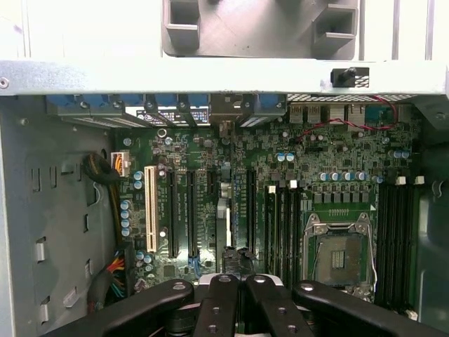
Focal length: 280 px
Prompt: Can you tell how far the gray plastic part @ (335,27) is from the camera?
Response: about 28.1cm

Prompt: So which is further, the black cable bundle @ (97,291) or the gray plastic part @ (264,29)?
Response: the gray plastic part

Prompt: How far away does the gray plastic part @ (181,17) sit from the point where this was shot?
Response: about 27.4cm

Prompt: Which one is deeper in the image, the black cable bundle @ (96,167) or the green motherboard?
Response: the green motherboard

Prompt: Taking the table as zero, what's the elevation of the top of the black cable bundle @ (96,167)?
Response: about 6.7cm

